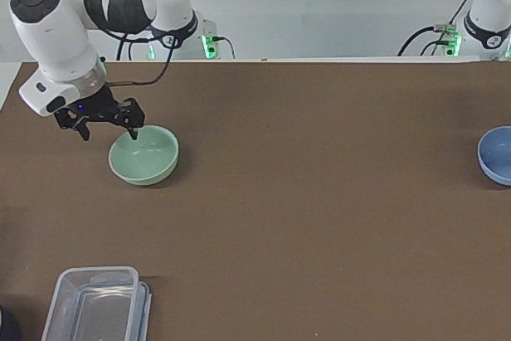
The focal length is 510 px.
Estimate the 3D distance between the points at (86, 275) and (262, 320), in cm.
33.1
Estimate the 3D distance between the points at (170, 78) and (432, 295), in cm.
77.4
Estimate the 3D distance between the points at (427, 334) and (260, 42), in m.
1.44
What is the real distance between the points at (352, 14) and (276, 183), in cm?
108.2
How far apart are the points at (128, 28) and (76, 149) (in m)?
0.40
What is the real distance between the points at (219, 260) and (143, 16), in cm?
44.4
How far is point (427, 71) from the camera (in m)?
1.24
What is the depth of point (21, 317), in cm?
87.3
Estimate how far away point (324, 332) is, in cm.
87.2
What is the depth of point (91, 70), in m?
0.81
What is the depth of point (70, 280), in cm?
90.6
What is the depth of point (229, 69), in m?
1.23
